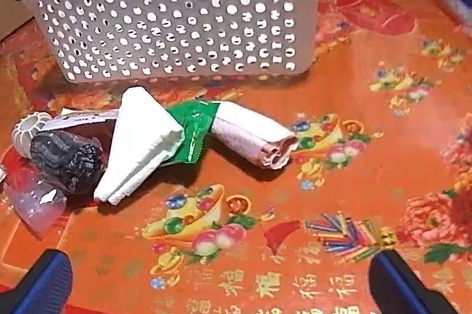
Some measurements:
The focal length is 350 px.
Horizontally in the image, the folded white cloth seen at (142, 155) is, relative to the rolled pinkish towel seen at (253, 135), to the left.
Horizontally in the image, the rolled pinkish towel seen at (253, 135) is, relative to the flat printed card, to the right.
Carrying the green packet to the flat printed card means a horizontal move to the left in the frame.
